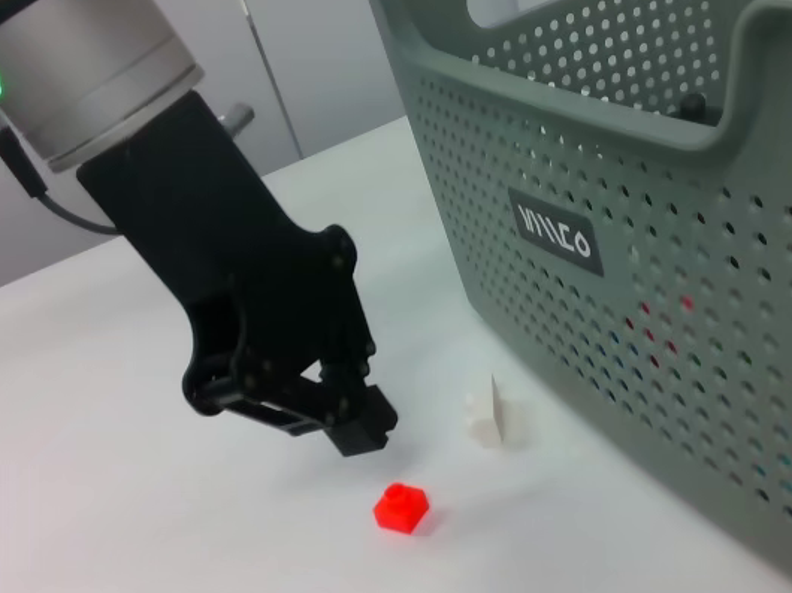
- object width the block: 1.8 cm.
